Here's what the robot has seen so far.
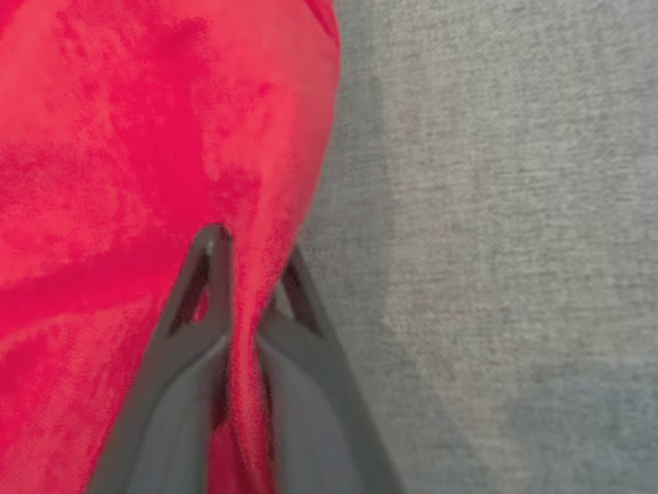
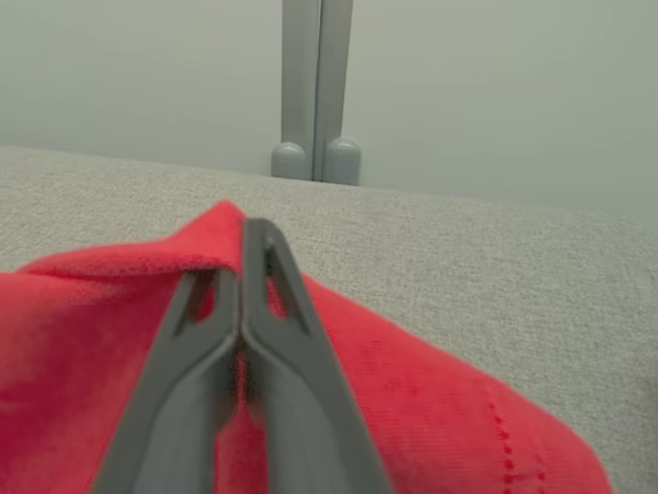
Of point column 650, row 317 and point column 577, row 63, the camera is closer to point column 650, row 317.
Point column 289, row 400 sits seven centimetres from the camera.
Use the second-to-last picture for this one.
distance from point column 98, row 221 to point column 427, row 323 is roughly seven centimetres
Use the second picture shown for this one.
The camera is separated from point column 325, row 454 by seven centimetres.
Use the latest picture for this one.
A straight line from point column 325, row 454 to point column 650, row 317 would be thirty centimetres long.
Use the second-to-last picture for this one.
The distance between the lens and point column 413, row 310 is twelve centimetres.
